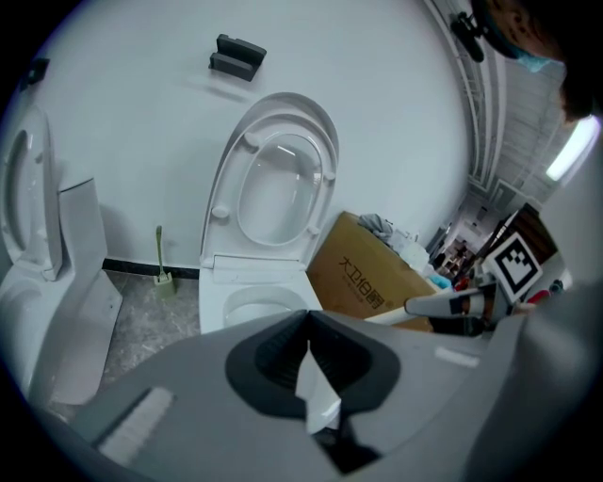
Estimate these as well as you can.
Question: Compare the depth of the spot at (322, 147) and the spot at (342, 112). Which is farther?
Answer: The spot at (342, 112)

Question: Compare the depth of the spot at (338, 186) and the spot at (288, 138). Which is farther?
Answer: The spot at (338, 186)

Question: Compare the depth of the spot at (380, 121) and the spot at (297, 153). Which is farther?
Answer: The spot at (380, 121)

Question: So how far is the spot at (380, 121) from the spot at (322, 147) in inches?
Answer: 23.1 inches

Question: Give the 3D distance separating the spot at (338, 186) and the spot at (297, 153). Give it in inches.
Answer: 16.7 inches

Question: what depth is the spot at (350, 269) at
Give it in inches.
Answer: 30.5 inches

